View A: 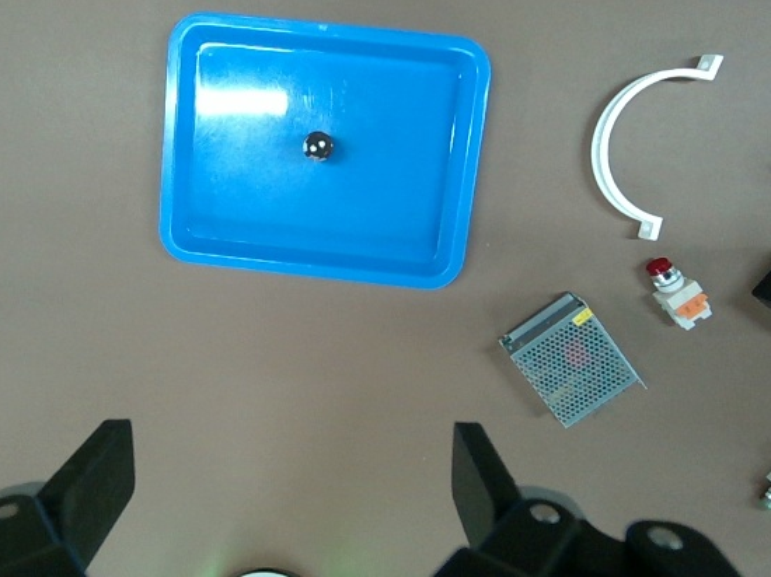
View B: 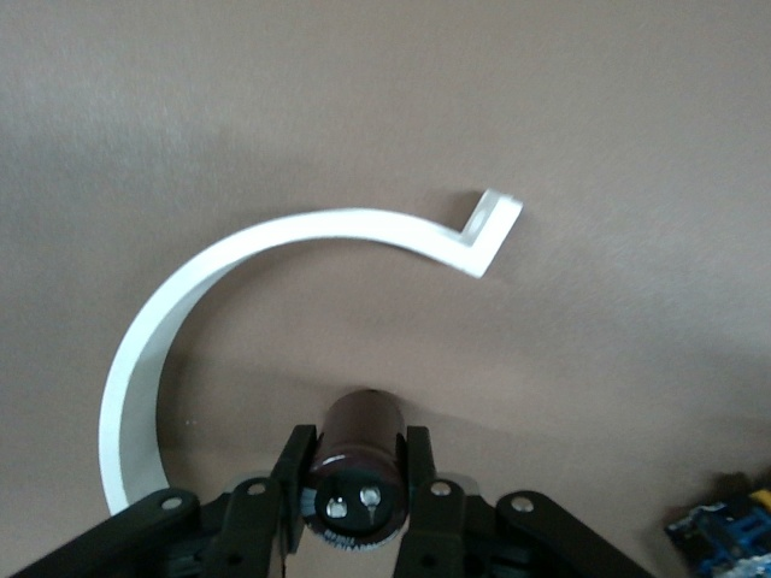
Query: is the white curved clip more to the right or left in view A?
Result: right
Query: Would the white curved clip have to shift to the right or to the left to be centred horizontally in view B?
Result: right
